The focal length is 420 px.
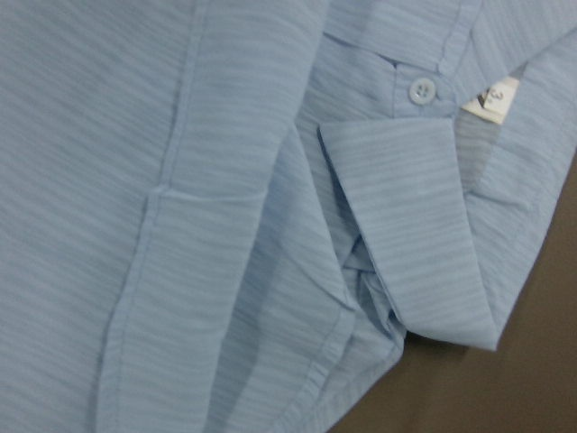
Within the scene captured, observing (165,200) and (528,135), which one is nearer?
(165,200)

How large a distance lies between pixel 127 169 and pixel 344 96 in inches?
4.09

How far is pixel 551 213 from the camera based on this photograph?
202mm

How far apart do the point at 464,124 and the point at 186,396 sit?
18.0 cm

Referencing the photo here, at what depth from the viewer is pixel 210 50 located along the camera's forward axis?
180 millimetres

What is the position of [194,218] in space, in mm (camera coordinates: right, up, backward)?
(-41, -2, -179)

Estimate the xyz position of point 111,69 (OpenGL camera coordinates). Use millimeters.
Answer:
(-77, 63, -181)

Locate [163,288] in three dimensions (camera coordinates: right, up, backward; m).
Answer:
(-0.054, -0.031, -0.178)

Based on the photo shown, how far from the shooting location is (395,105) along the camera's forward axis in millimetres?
198

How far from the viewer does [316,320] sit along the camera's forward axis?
0.180 meters

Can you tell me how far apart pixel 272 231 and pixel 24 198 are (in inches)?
4.10

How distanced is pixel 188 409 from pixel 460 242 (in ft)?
0.465

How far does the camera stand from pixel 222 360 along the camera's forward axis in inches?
7.12

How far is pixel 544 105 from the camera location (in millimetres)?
203

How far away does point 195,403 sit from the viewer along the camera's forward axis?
17.9 centimetres

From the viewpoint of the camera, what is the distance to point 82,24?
0.180 m

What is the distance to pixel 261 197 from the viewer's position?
0.178m

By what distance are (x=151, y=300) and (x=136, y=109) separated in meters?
0.083

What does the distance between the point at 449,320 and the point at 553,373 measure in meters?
0.065

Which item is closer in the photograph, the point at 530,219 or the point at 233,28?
the point at 233,28

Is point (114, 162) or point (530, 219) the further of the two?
point (530, 219)
